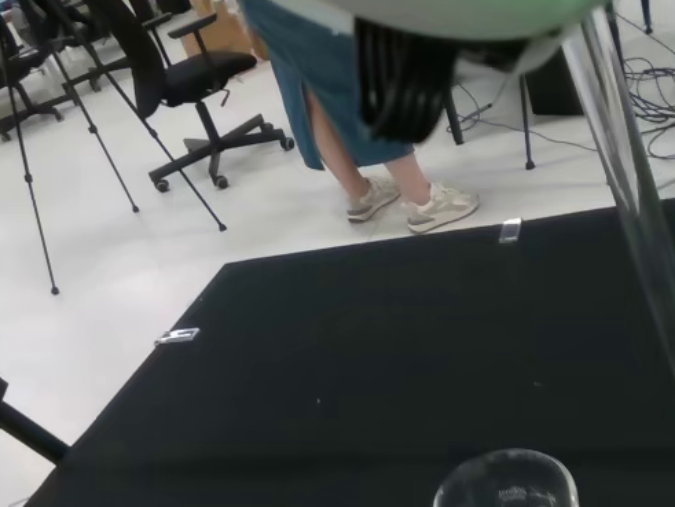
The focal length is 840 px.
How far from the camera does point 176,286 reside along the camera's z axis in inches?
110.57

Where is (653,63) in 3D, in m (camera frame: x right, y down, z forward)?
(1.200, -0.721, 3.187)

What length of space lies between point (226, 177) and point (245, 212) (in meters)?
0.390

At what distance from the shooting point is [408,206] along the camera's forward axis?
2.657 metres

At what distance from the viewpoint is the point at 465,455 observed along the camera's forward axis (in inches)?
22.27

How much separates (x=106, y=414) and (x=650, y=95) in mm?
2641

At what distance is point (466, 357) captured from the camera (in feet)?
2.178

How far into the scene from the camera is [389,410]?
63.5cm

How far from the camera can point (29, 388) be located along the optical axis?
8.232ft

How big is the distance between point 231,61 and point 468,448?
3.100 m

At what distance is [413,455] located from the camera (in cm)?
58.3

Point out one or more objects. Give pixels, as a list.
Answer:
- rod [670, 294]

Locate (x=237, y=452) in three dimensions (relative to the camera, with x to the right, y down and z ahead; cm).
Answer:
(-7.7, 15.5, 65.1)

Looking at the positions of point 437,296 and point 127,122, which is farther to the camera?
point 127,122

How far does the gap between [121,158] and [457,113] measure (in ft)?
6.335

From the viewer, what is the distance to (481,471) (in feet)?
1.361

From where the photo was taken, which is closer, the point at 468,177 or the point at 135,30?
the point at 468,177

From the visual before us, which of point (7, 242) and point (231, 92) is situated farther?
point (231, 92)
